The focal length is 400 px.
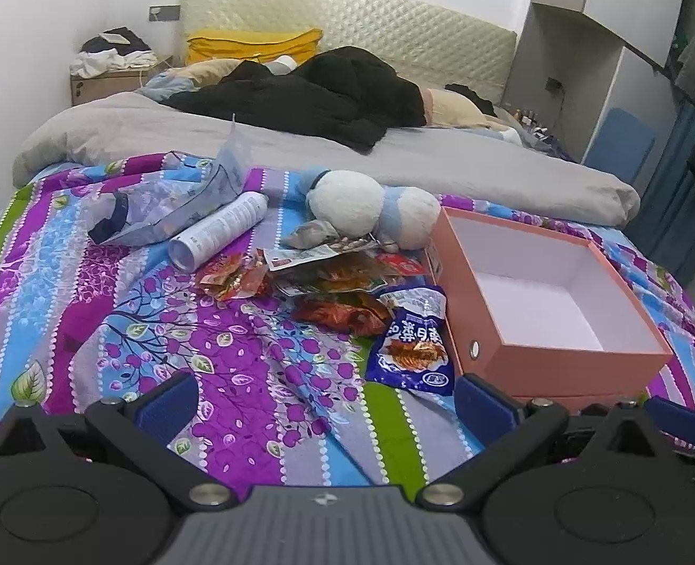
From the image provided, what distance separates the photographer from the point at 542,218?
0.830 metres

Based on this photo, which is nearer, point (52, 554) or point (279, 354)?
point (52, 554)

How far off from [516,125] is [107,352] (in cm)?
190.7

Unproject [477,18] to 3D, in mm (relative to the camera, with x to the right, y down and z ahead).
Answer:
(744, -1470, 1767)

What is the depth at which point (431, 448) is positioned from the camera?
0.407 meters

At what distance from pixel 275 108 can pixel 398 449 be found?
31.33 inches

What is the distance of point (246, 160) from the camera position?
26.04 inches

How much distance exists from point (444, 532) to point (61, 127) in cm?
102.1

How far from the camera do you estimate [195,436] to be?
360mm

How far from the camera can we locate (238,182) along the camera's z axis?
0.638 metres

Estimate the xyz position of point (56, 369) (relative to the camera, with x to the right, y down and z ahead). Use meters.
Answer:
(-0.319, 0.097, 0.343)

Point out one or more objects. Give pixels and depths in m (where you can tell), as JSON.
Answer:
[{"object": "clear bag", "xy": [169, 200]}, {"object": "grey duvet", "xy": [275, 137], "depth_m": 0.861}, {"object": "box", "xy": [561, 360], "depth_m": 0.411}, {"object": "bed", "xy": [234, 354], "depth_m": 0.447}, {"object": "plush toy", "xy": [371, 209], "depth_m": 0.658}, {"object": "white can", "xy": [219, 230], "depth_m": 0.583}]

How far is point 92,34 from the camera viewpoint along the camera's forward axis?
1393 mm

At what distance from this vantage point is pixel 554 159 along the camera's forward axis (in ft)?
3.990

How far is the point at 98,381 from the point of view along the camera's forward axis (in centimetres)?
34.8

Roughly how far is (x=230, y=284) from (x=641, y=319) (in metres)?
0.645

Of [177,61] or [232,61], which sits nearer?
[232,61]

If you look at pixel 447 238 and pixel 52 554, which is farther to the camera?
pixel 447 238
